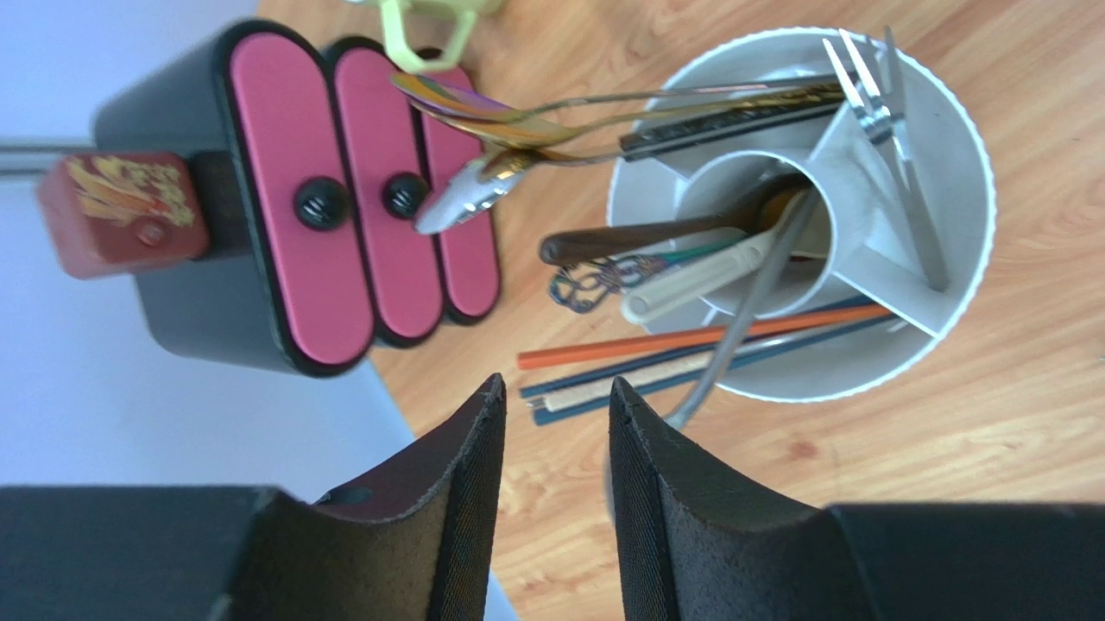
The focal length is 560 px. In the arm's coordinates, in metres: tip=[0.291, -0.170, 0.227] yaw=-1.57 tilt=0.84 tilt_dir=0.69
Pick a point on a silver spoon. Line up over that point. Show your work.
Silver spoon: pixel (742, 311)
Going straight down, the gripper lands at: (711, 307)
Gap right in the picture ≈ 0.016 m
Gap up in the picture ≈ 0.003 m
Picture right, in the arm's axes = (cos(yaw), sin(yaw)) = (cos(-1.57), sin(-1.57)) = (0.001, -1.000)
Picture up, in the arm's axes = (-sin(yaw), cos(yaw)) = (1.000, 0.001)
Move = gap right × picture right + gap up × picture up = 0.016 × (0.001, -1.000) + 0.003 × (1.000, 0.001) = (0.003, -0.016) m
Target = tip + move = (0.291, -0.170) + (0.003, -0.016) = (0.294, -0.186) m
Distance to move = √(0.003² + (-0.016)²) = 0.016 m
Lined up to begin with (within 0.02 m)? 0.016 < 0.02, so yes
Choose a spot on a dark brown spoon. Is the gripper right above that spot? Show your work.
Dark brown spoon: pixel (623, 240)
Going straight down, the gripper lands at: (711, 307)
Gap right in the picture ≈ -0.020 m
Gap up in the picture ≈ 0.031 m
Picture right, in the arm's axes = (cos(yaw), sin(yaw)) = (cos(-1.57), sin(-1.57)) = (0.001, -1.000)
Picture up, in the arm's axes = (-sin(yaw), cos(yaw)) = (1.000, 0.001)
Move = gap right × picture right + gap up × picture up = -0.020 × (0.001, -1.000) + 0.031 × (1.000, 0.001) = (0.031, 0.020) m
Target = tip + move = (0.291, -0.170) + (0.031, 0.020) = (0.322, -0.150) m
Distance to move = √(0.031² + 0.020²) = 0.037 m
Lined up (within 0.02 m)? 0.037 ≥ 0.02, so no
